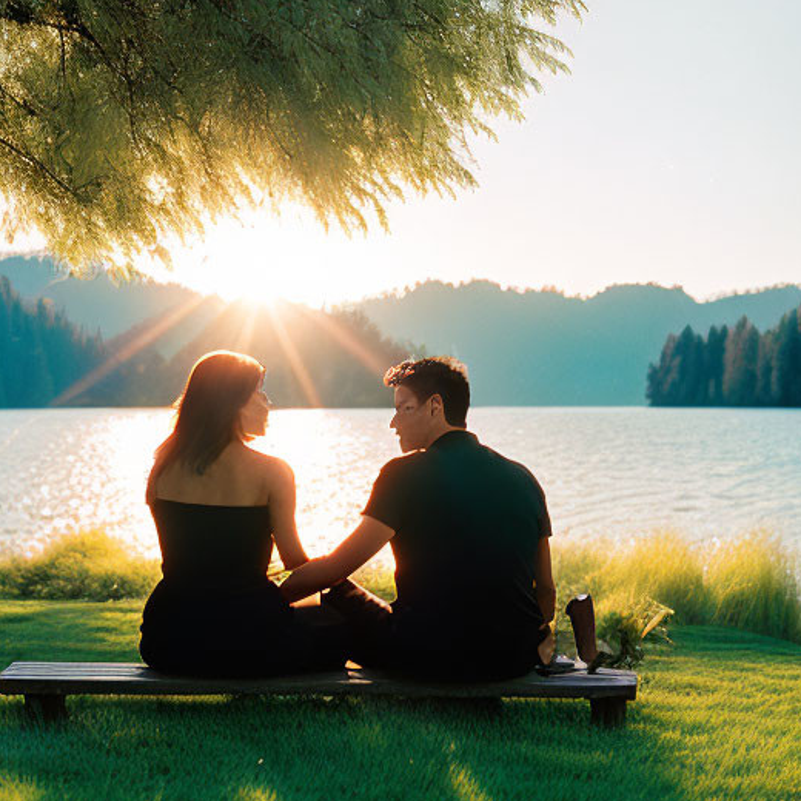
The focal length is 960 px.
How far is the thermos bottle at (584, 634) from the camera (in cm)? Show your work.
Edge pixels: (578, 595), (586, 665)
Physical size ~ 34.0 cm
Size in the image = sqrt((586 - 578)**2 + (665 - 595)**2) = 70 px
Depth = focal length * physical size / size in the image = 960 * 34.0 / 70 = 466.3 cm
